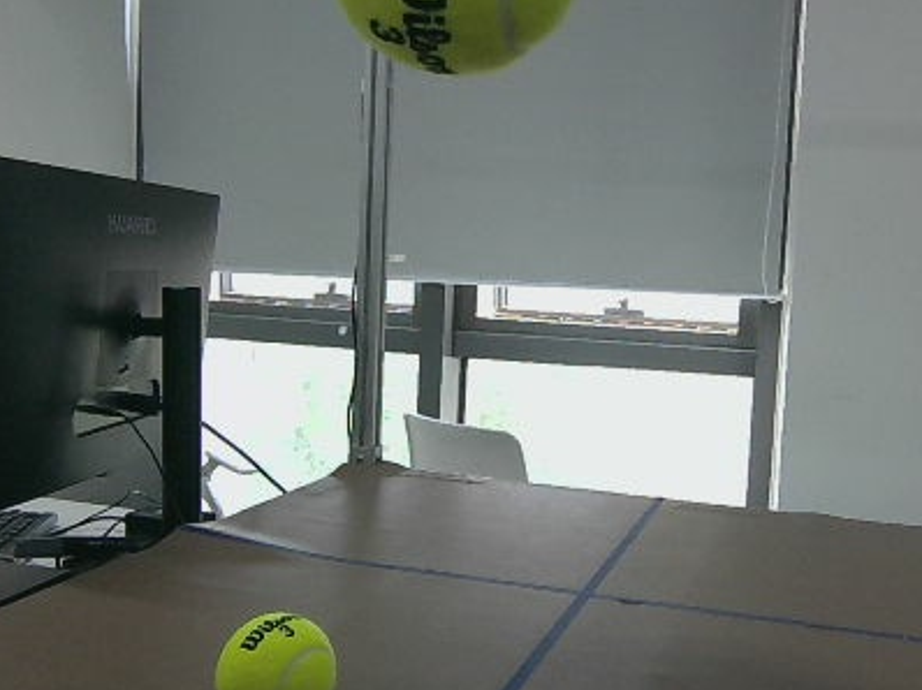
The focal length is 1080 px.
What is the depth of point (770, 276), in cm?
253.4
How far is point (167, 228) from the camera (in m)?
1.25
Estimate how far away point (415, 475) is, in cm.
133.1
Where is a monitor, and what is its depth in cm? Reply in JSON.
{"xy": [72, 260], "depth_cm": 104.1}
